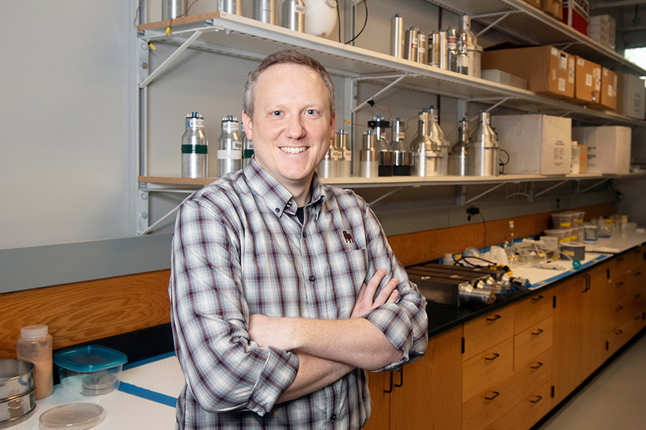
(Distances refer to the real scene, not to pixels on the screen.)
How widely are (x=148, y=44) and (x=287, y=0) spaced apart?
47cm

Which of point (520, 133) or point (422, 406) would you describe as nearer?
point (422, 406)

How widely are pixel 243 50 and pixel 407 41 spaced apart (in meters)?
0.88

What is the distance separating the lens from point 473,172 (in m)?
3.35

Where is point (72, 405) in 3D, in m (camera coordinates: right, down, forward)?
(-0.62, 0.47, 1.47)

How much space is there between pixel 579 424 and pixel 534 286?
102 centimetres

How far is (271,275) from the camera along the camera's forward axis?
1219mm

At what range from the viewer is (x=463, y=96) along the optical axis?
12.0 feet

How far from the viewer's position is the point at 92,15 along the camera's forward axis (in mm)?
1784

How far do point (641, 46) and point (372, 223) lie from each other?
6.11 m

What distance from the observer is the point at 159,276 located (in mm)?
1949

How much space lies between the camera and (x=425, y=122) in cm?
288

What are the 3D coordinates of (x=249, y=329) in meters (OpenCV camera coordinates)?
(-0.14, 0.22, 1.16)

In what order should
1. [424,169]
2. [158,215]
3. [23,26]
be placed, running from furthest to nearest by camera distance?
[424,169], [158,215], [23,26]

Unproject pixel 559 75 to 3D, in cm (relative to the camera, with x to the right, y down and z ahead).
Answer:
(148, -87, 373)

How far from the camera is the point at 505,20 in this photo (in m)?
3.85

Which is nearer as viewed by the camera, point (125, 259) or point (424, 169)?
point (125, 259)

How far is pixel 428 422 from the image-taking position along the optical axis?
229 cm

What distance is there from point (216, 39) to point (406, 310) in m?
1.10

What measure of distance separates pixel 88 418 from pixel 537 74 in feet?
10.4

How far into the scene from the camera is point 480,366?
2.55 meters

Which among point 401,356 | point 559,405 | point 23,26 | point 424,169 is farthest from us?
point 559,405

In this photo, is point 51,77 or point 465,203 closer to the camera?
point 51,77
